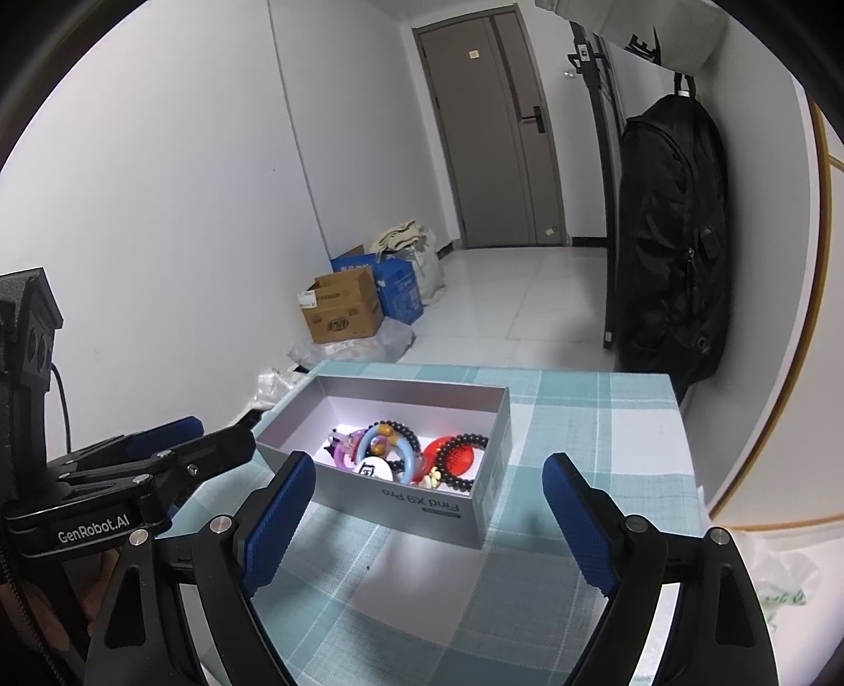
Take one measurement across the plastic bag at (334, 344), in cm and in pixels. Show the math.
Actual size: about 48.4 cm
Edge pixels: (292, 348), (413, 337)
Size in pixels = sqrt((413 - 292)^2 + (348 - 337)^2) = 121 px
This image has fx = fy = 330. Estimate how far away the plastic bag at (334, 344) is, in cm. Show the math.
Depth = focal length * actual size / size in pixels = 330 * 48.4 / 121 = 132.0 cm
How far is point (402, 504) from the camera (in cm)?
18.1
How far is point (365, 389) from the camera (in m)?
0.28
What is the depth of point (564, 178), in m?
1.88
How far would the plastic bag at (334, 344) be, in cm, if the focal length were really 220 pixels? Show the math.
Depth = focal length * actual size / size in pixels = 220 * 48.4 / 121 = 88.0 cm
